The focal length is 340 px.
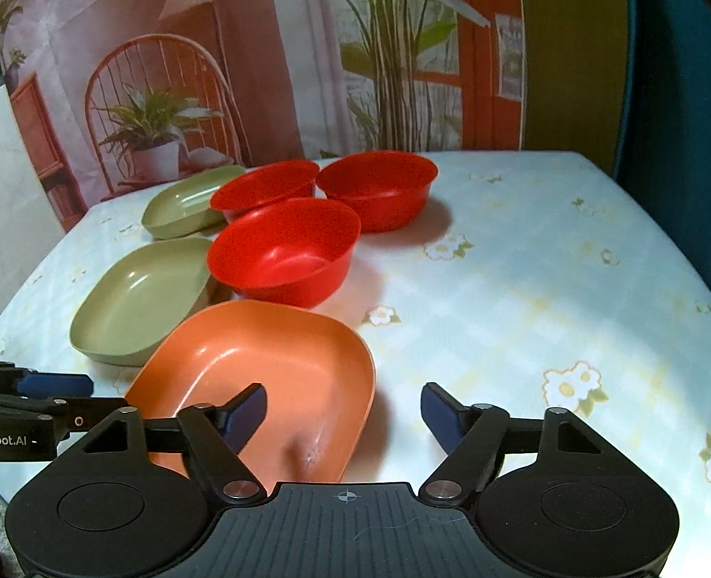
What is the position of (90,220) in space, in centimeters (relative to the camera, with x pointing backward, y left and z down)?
(-52.9, 52.8, -14.7)

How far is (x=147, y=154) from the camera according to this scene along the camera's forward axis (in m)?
0.623

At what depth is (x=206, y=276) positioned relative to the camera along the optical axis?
0.302m

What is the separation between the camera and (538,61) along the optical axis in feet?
1.368

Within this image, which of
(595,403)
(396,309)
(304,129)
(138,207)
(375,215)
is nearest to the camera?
(595,403)

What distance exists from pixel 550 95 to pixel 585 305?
17.67 inches

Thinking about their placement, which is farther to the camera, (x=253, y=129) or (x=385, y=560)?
(x=253, y=129)

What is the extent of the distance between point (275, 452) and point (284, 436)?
11mm

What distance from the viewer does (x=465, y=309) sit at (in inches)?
9.45

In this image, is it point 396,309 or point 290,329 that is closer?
point 290,329

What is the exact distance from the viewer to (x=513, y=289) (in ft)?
0.815

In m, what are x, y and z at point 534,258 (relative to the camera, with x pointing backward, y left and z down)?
(-0.275, -0.158, -0.029)

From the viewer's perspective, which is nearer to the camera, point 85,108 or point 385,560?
point 385,560

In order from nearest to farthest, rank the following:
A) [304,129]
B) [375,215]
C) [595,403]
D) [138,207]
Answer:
[595,403], [375,215], [138,207], [304,129]

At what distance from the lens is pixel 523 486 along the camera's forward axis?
0.170 feet

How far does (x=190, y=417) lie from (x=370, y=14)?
1.909 feet

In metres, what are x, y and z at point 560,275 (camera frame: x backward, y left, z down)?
(-0.255, -0.173, -0.013)

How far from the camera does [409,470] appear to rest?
158mm

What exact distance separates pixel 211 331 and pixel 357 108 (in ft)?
1.574

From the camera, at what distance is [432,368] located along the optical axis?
0.205 metres

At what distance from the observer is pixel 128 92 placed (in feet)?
1.702

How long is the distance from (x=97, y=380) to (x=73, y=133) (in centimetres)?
77.3

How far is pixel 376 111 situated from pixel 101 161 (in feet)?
2.203
